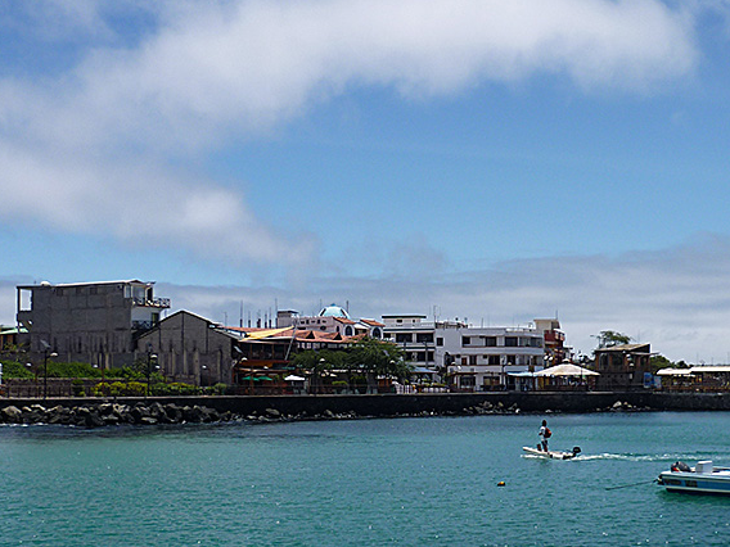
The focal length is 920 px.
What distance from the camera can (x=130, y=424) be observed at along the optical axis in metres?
80.8

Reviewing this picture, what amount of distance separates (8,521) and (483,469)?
82.1 ft

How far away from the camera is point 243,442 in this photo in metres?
65.3

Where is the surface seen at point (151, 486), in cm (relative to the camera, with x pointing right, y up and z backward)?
(-927, -932, -4021)

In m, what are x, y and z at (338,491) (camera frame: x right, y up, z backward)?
(-1.10, -9.19, -38.24)

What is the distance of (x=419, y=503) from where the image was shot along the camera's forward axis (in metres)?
34.2

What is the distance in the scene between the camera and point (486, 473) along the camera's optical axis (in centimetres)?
4575

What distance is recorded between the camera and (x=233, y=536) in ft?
91.4

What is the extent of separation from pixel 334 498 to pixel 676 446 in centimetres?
3672

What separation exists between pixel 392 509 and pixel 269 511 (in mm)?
4423

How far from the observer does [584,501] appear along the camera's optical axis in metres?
34.9

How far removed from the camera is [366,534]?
27566 mm

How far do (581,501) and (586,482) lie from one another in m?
6.72

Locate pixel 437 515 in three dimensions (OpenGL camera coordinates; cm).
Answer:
(252, -845, -3133)

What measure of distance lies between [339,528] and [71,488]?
15448mm

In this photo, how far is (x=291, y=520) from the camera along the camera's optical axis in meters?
30.6

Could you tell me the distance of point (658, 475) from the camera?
41.1 metres

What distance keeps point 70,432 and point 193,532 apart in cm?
4669

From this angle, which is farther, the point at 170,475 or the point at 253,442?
the point at 253,442
